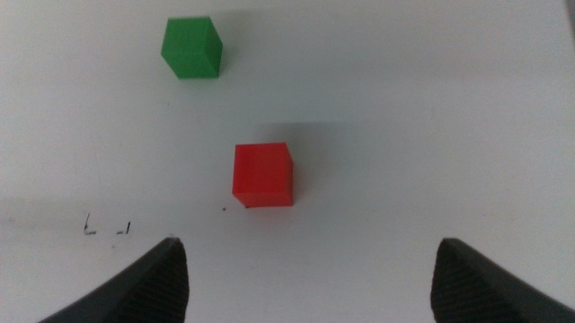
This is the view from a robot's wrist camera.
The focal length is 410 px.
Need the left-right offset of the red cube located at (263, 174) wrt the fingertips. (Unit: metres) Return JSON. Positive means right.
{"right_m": -0.029}
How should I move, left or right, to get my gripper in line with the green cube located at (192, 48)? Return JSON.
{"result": "left"}
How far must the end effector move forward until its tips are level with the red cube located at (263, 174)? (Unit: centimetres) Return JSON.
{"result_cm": 24.0}
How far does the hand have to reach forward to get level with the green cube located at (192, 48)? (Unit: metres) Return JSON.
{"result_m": 0.353}
